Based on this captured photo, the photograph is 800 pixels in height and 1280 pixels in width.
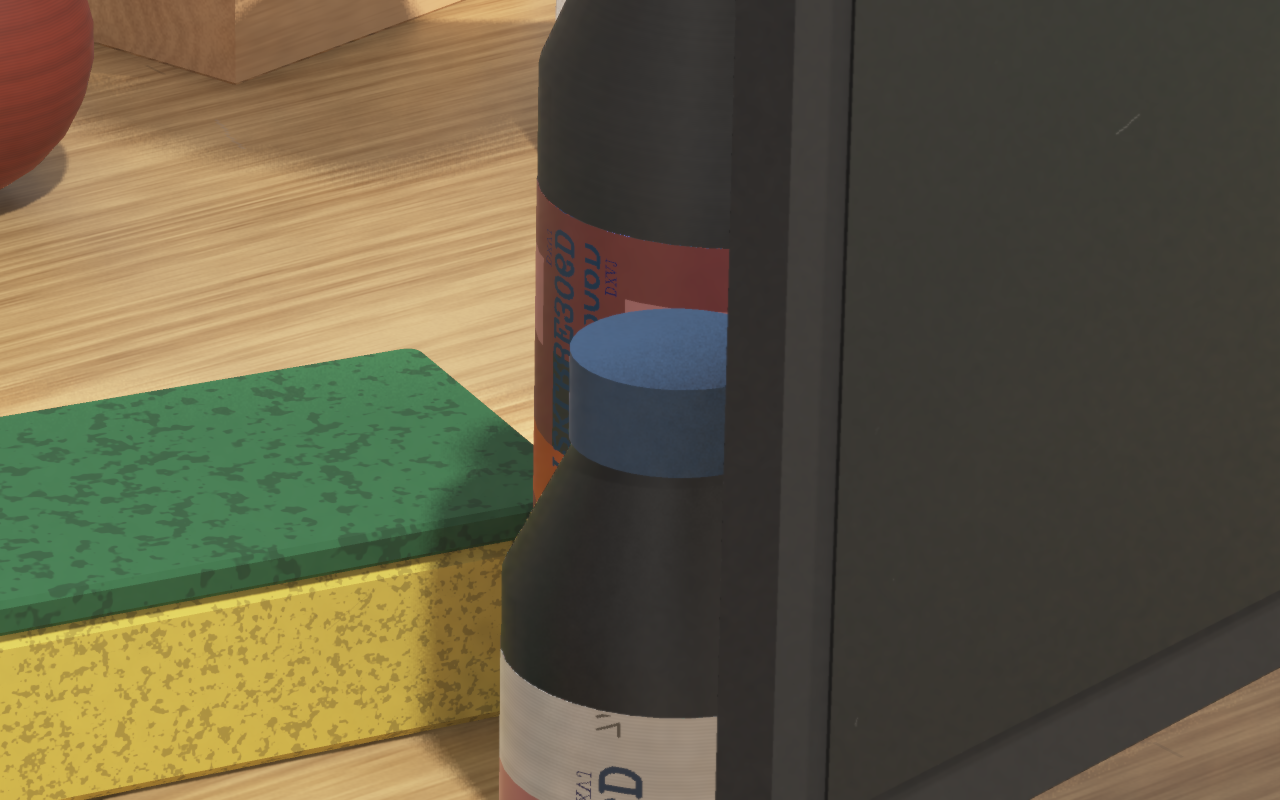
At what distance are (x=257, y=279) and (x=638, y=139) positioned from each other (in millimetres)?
299

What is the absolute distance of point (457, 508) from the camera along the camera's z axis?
0.880m

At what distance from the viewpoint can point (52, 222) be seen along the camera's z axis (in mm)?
1103

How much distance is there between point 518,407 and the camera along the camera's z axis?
1.018 metres

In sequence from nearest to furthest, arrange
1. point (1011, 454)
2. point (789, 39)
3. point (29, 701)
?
1. point (789, 39)
2. point (1011, 454)
3. point (29, 701)

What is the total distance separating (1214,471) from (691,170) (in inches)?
6.66

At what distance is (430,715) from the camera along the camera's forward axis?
88.7 centimetres

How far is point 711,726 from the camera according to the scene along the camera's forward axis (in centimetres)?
74.7

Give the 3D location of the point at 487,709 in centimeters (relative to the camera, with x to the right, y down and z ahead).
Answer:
(-2.5, 5.1, 89.2)

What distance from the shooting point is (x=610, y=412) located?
74.2 centimetres

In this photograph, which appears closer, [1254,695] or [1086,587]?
[1086,587]

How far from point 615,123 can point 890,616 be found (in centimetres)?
20.9

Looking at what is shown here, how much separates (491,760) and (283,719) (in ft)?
0.114

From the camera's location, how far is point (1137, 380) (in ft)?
2.019

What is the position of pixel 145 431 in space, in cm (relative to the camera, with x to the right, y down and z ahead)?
(-8.3, 0.5, 90.7)

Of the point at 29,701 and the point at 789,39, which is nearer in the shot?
the point at 789,39

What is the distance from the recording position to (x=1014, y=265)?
23.27 inches
